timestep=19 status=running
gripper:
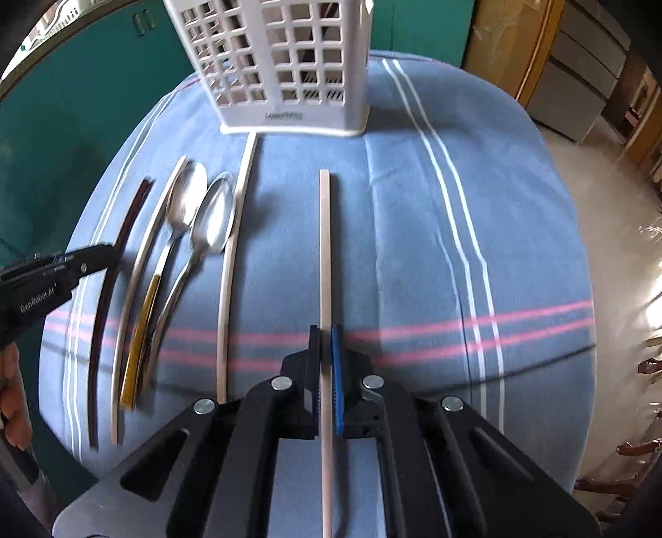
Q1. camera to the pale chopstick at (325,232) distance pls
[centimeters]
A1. 15.7 cm

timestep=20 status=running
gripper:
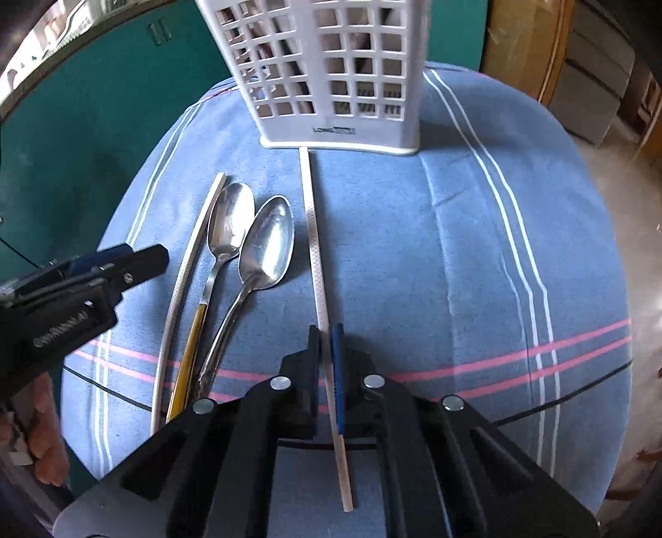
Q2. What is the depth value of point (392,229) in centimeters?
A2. 15.4 cm

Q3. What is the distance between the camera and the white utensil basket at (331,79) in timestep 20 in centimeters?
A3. 13.2 cm

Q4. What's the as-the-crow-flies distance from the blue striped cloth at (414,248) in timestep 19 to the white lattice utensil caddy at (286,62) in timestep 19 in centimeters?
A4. 15.6 cm

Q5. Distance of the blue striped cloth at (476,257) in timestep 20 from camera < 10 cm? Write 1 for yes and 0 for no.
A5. 0

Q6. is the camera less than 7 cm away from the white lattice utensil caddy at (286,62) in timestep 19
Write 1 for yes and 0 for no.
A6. 0

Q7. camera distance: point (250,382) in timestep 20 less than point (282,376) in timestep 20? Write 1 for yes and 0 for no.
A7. 0

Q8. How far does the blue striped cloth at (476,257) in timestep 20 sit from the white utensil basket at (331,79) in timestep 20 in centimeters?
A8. 14.6 cm

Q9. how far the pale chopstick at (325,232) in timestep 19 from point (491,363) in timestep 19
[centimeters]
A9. 13.0 cm

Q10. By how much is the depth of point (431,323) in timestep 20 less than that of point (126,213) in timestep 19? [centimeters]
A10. 4.9 cm

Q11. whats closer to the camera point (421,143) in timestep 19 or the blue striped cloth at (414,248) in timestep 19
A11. the blue striped cloth at (414,248) in timestep 19

